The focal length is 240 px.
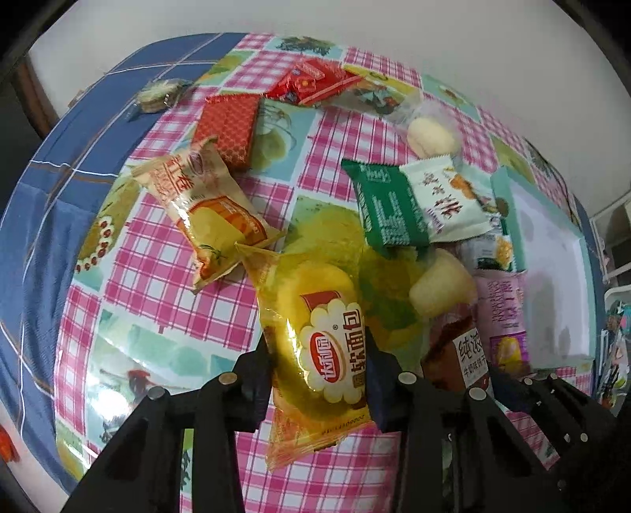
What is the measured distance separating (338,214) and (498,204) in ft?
0.67

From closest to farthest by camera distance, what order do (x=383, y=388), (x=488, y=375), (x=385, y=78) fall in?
(x=383, y=388), (x=488, y=375), (x=385, y=78)

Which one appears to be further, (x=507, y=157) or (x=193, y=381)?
(x=507, y=157)

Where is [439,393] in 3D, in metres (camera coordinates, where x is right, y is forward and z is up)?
(0.045, 0.070, -0.044)

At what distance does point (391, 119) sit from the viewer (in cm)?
19.3

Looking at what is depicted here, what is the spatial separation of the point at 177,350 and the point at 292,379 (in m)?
0.09

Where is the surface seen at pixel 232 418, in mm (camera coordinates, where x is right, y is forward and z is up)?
(-26, 65, -48)

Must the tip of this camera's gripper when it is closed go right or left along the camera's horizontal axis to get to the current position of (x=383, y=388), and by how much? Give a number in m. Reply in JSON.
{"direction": "right", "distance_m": 0.024}

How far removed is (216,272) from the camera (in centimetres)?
13.2

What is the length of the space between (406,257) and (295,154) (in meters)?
0.12

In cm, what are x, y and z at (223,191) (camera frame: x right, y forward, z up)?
(-5.7, 13.9, 4.9)

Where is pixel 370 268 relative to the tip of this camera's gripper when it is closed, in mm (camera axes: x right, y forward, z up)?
(40, 38, 37)

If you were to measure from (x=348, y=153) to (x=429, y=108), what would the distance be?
0.10 metres

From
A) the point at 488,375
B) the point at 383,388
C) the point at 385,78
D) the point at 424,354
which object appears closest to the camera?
the point at 383,388

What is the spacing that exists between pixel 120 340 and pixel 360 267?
0.18 m

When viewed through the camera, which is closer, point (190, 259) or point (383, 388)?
point (383, 388)

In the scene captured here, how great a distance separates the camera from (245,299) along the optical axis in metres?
0.15

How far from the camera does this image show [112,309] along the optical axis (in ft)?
0.42

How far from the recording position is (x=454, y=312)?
0.422 ft

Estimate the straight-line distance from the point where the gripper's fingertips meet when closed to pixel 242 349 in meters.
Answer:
0.05

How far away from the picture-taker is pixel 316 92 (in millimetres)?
166

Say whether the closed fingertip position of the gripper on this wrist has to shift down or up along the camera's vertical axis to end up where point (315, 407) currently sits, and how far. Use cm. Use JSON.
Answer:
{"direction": "down", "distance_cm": 1.9}

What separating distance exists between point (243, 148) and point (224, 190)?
0.05 metres

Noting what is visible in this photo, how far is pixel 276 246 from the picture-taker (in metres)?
0.16

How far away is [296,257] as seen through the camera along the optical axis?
4.21 inches

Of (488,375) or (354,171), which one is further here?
(354,171)

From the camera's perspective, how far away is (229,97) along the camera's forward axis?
19.1 cm
